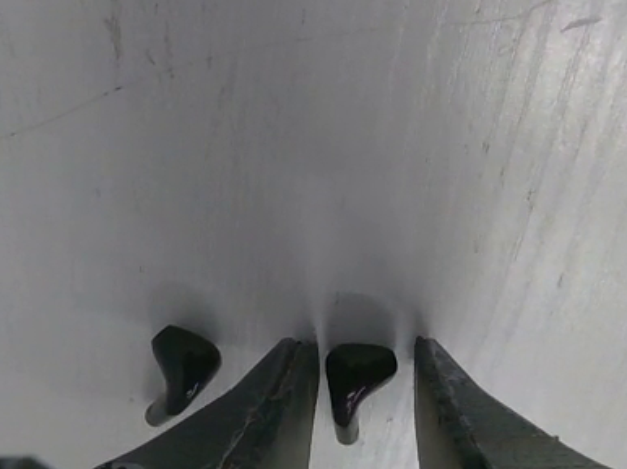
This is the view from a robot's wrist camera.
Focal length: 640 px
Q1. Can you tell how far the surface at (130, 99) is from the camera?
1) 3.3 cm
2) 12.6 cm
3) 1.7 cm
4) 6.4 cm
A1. 2

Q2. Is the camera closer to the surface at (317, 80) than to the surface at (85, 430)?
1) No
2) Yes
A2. 2

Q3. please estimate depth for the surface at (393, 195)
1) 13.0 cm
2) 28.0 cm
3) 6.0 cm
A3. 1

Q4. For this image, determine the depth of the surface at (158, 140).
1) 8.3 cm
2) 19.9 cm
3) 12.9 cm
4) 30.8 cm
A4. 3

